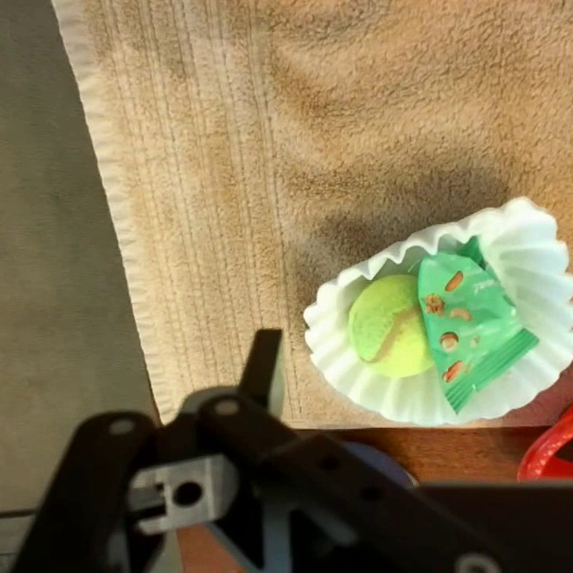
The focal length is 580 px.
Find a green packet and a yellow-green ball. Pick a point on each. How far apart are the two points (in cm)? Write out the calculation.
Green packet: pixel (477, 337), depth ≈ 33.4 cm
Yellow-green ball: pixel (385, 315), depth ≈ 34.0 cm
Gap across the image ≈ 5.4 cm
Depth gap = 34.0 − 33.4 = 0.6 cm
Distance = √(gap across the image² + depth gap²) = √(5.4² + 0.6²) = 5.4 cm
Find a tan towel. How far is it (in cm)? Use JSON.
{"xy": [314, 126], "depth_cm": 33.5}
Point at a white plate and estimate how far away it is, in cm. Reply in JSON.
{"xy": [524, 249], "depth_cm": 32.4}
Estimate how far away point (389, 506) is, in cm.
8.1
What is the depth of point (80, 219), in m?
1.218
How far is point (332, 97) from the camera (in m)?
0.330
